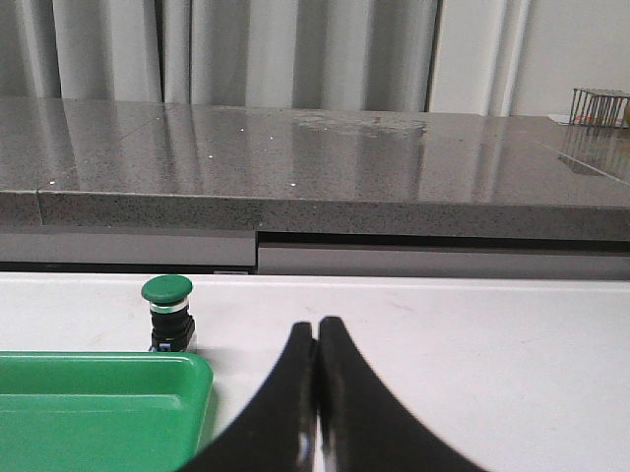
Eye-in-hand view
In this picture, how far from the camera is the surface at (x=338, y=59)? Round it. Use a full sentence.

From the lens, the surface at (x=338, y=59) is about 1.10 m away.

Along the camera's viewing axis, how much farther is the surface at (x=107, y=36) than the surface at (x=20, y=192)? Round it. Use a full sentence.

The depth gap between the surface at (x=20, y=192) and the farther surface at (x=107, y=36) is 0.53 m.

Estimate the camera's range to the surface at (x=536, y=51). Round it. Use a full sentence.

Seen from the camera, the surface at (x=536, y=51) lies at a depth of 1.06 m.

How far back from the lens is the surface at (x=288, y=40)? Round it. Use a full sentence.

From the lens, the surface at (x=288, y=40) is about 1.05 m away.

